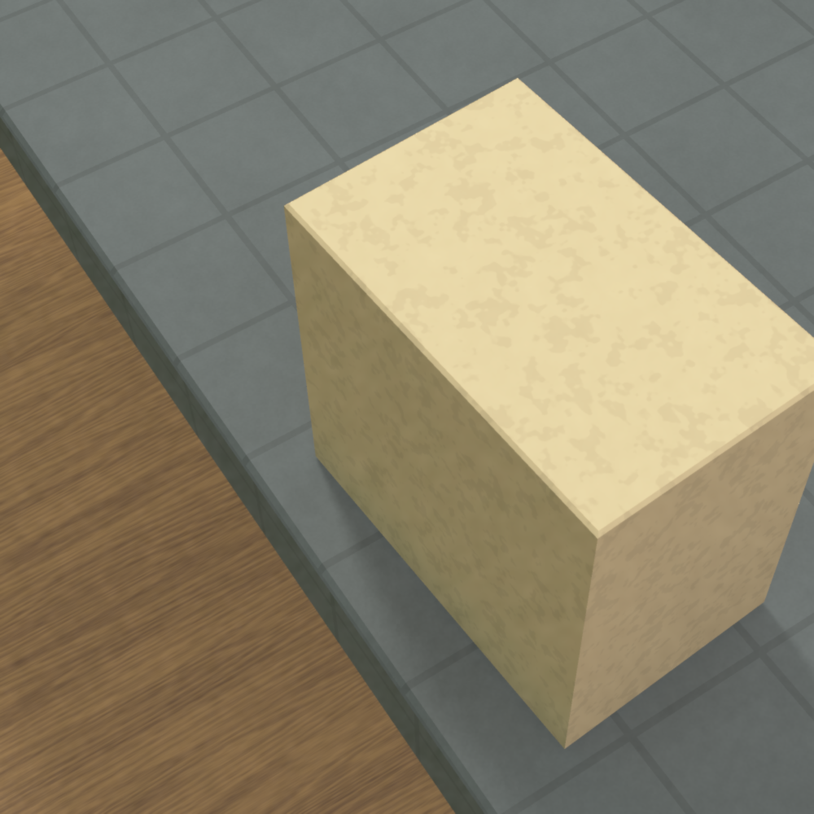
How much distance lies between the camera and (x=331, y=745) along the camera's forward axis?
1233mm

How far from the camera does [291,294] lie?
16.93 inches

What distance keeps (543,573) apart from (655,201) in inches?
3.15

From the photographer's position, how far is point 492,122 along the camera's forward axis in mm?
332

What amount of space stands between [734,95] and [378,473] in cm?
18.9

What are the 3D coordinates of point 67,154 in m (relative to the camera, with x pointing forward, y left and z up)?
(0.463, 0.102, 0.076)

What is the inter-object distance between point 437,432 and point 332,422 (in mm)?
62

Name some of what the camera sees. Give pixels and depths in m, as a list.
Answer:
- box (550, 400): 0.290 m

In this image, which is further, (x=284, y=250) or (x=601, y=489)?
(x=284, y=250)

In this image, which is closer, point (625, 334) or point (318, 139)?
point (625, 334)

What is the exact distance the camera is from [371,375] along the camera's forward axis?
1.081ft

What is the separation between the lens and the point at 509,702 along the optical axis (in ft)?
1.18

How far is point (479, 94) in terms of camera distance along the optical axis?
1.554 feet

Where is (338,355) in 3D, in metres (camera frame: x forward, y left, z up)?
(0.341, 0.015, 0.011)

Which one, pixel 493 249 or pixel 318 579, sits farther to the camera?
pixel 318 579

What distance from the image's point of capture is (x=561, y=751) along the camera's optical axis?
0.35 meters

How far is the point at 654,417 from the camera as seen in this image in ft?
0.94

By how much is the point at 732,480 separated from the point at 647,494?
1.08 inches
